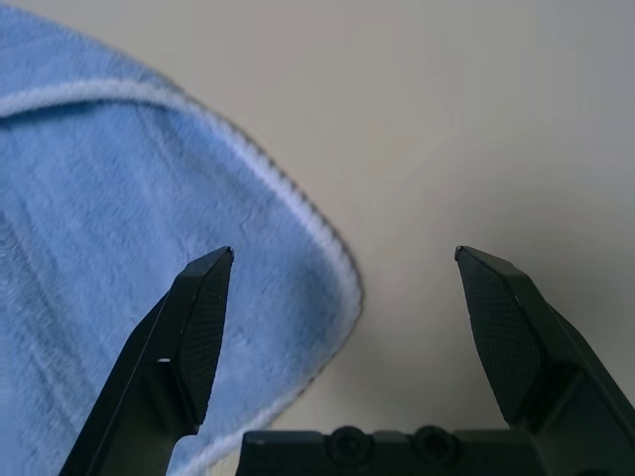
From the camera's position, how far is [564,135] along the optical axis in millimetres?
188

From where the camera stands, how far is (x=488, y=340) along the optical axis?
0.348 feet

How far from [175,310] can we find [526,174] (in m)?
0.178

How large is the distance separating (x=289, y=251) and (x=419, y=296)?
68mm

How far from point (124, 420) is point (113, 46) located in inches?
8.22

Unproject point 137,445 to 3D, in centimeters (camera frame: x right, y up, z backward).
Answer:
(-3.3, -3.9, -7.3)

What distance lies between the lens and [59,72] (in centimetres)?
20.6

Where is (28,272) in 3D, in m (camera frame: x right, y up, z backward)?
(-0.150, -0.018, -0.205)

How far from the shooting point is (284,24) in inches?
7.94

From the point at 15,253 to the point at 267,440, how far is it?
208 mm

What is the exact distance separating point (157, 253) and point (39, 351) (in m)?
0.084

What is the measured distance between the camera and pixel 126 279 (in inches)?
7.85

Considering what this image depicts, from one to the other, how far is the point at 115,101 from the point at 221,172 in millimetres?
71

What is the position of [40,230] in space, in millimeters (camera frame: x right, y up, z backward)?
(-143, 4, -204)

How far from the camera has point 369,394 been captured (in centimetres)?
19.6

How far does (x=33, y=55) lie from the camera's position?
209 mm

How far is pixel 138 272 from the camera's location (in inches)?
7.82

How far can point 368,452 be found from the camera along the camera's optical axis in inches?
2.42
